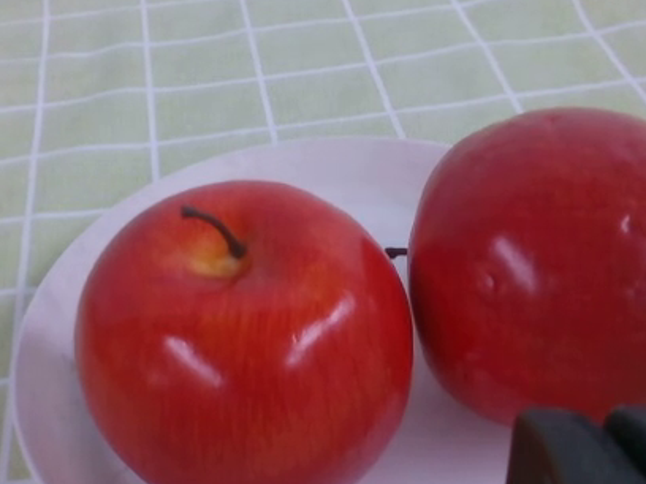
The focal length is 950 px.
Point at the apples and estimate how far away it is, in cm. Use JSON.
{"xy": [241, 344], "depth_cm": 19.9}
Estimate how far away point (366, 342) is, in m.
0.207
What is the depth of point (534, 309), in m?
0.214
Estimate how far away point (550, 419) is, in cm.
10.1
